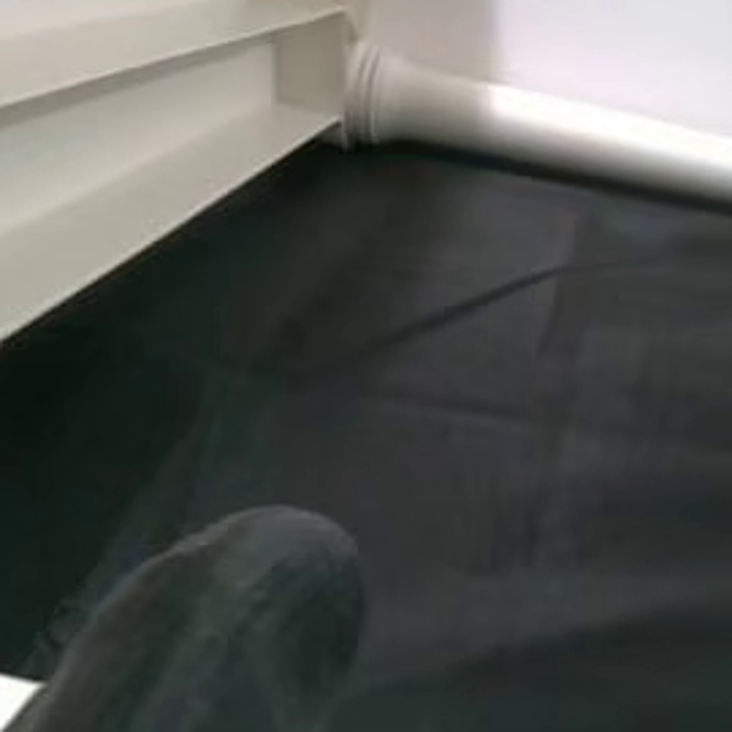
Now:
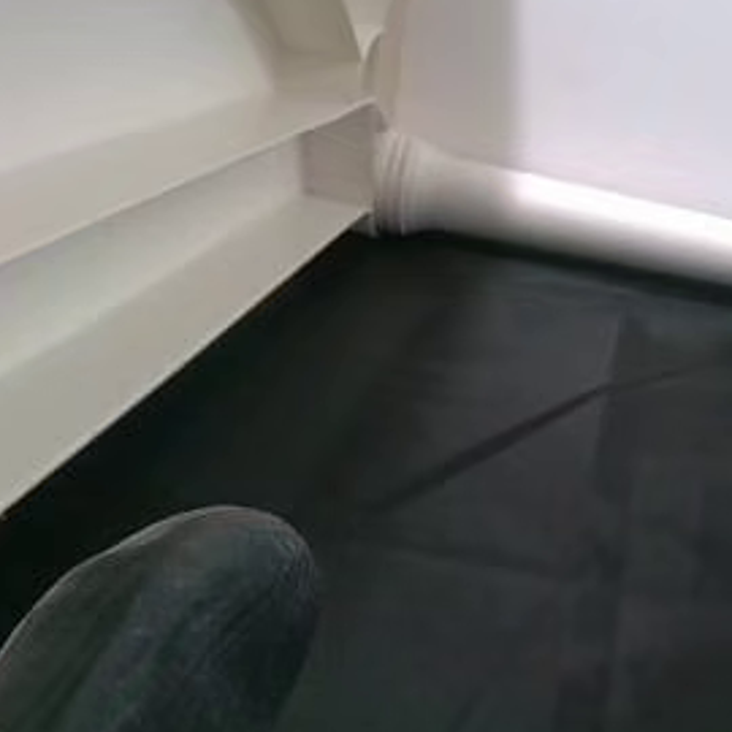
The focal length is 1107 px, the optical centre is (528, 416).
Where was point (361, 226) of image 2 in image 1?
[332, 134]
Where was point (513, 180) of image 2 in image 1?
[484, 92]
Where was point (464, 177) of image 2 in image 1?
[435, 88]
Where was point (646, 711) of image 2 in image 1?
[578, 517]
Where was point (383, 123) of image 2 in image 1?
[354, 34]
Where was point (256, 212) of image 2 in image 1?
[232, 114]
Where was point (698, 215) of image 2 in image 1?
[659, 125]
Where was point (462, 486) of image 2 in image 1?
[422, 347]
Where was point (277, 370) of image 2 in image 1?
[252, 250]
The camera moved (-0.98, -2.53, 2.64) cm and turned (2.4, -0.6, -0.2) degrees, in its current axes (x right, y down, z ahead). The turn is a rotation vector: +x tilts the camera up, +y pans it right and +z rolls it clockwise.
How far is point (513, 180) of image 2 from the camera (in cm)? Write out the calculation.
Same point in image 1: (484, 92)
Lens distortion: small
Without the rotation = (484, 92) rotated by (-2.4, 0.6, 0.2) degrees = (497, 142)
Shift in y = 142 - 180 = -38 px
Pixels from centre = 142 - 416 = -274 px
Depth = (focal length × move down - pixels from centre × move ahead) / shift = (1107 × (-2.53) - (-274) × 2.64) / (-38) = (-2800.71 - (-723.36)) / (-38) = -2077.35 / (-38) = 54.7 cm
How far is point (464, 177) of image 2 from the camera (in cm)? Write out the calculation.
Same point in image 1: (435, 88)
Lens distortion: small
Without the rotation = (435, 88) rotated by (-2.4, 0.6, 0.2) degrees = (449, 138)
Shift in y = 138 - 177 = -39 px
Pixels from centre = 138 - 416 = -278 px
Depth = (focal length × move down - pixels from centre × move ahead) / shift = (1107 × (-2.53) - (-278) × 2.64) / (-39) = (-2800.71 - (-733.92)) / (-39) = -2066.79 / (-39) = 53.0 cm
